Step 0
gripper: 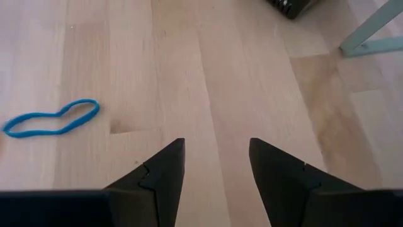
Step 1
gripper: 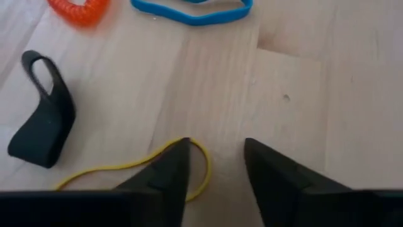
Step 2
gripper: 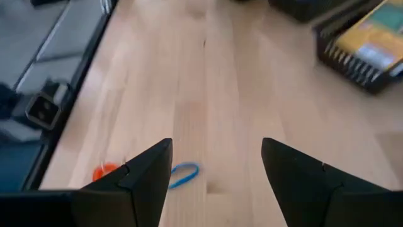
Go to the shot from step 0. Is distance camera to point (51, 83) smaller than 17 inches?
Yes
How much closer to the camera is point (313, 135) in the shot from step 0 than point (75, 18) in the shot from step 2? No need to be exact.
13 inches
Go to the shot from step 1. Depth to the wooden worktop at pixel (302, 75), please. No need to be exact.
5 inches
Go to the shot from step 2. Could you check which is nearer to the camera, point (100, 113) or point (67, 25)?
Point (100, 113)
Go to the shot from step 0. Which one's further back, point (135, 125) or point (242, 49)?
Point (242, 49)
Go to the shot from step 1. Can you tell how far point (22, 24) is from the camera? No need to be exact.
5 inches
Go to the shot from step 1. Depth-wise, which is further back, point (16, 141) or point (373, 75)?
Point (373, 75)
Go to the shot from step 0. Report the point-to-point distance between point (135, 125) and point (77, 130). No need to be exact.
2 inches
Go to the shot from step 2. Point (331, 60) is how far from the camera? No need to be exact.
10 inches
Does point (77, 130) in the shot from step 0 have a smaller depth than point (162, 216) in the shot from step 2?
Yes
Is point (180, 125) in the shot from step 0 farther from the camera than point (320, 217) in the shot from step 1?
Yes
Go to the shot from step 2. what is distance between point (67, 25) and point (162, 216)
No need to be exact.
21 inches
